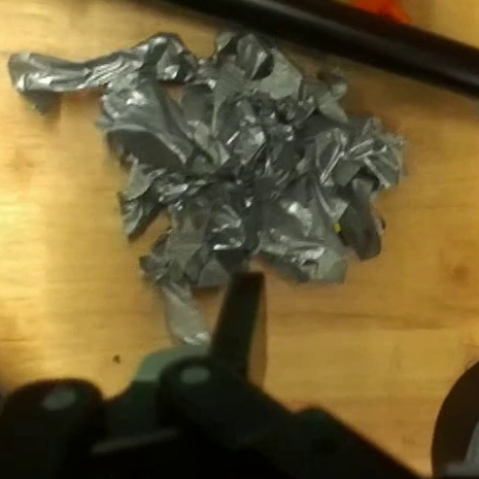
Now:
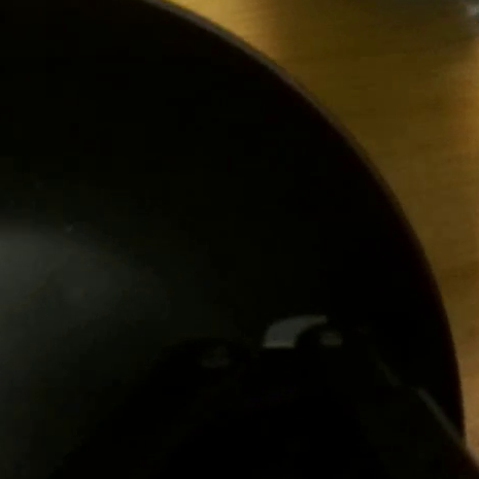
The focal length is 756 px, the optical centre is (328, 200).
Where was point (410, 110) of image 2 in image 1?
hidden
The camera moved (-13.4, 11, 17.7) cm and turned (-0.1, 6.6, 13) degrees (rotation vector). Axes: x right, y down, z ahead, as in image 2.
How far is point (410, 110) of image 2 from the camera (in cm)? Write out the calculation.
Match in image 1: hidden, so can't triangulate
Estimated depth ≈ 22.1 cm
